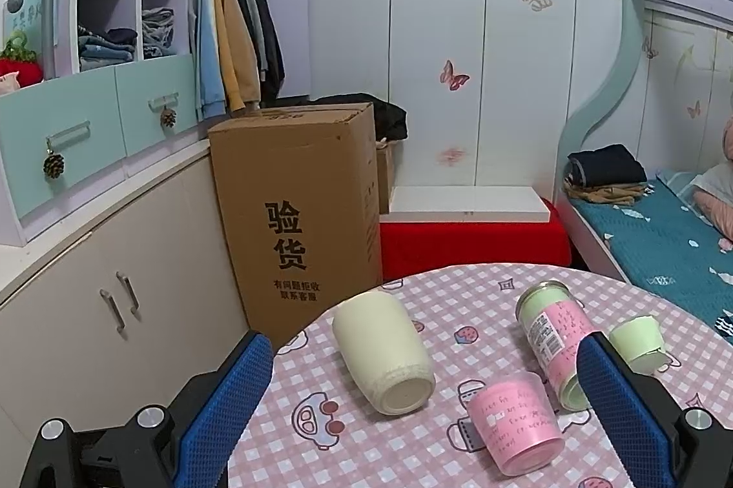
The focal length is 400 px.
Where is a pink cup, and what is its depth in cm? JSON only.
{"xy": [514, 420], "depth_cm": 26.8}
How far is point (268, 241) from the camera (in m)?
1.12
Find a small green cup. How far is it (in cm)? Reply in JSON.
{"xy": [637, 343], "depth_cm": 34.1}
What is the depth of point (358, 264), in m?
1.15
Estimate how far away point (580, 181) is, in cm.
150.8
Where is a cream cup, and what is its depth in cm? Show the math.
Position in the image: (383, 352)
Edges: (348, 371), (419, 335)
Apparent span = sqrt((419 - 348)^2 + (371 - 335)^2) = 80 px
True span: about 7.1 cm
Distance from the camera = focal length * true span / apparent span = 400 * 7.1 / 80 = 35.5 cm
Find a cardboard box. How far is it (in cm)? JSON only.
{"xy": [299, 210], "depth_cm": 107.3}
